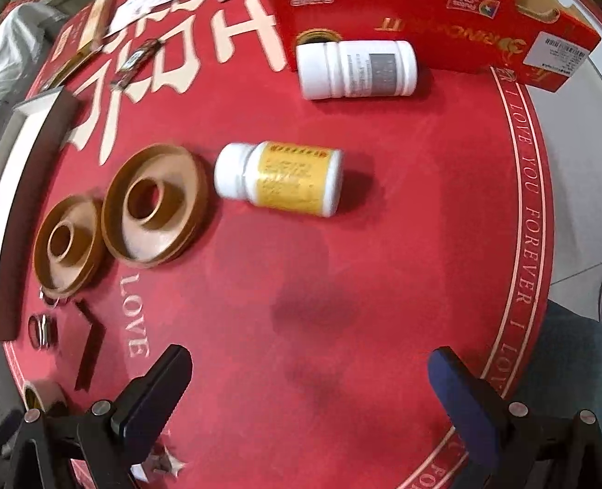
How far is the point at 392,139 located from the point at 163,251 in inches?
6.06

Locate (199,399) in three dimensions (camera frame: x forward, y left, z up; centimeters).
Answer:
(15.0, 6.4, -9.5)

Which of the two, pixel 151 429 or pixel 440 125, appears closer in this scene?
pixel 151 429

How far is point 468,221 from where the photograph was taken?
0.487 ft

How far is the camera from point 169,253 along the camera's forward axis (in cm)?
15.8

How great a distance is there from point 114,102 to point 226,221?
0.193 m

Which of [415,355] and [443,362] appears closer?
[443,362]

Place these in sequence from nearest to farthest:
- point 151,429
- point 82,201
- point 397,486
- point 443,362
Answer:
point 151,429 → point 443,362 → point 397,486 → point 82,201

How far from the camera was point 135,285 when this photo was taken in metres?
0.169

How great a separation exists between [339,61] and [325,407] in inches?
7.75

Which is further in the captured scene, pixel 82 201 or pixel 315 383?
pixel 82 201

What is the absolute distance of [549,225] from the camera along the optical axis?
139mm

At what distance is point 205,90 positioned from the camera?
191 millimetres

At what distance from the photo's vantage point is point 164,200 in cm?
16.0

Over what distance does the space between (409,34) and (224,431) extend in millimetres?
280

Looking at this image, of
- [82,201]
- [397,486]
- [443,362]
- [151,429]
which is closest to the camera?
[151,429]

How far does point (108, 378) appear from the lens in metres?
0.161

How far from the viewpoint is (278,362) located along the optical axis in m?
0.149

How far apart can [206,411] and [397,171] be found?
7.40 inches

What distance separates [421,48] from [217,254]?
19.4 cm

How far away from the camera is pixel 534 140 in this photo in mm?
150

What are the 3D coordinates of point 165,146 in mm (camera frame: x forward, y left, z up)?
(169, 91, 67)

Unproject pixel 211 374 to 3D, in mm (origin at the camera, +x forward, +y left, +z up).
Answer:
(152, 54, -77)
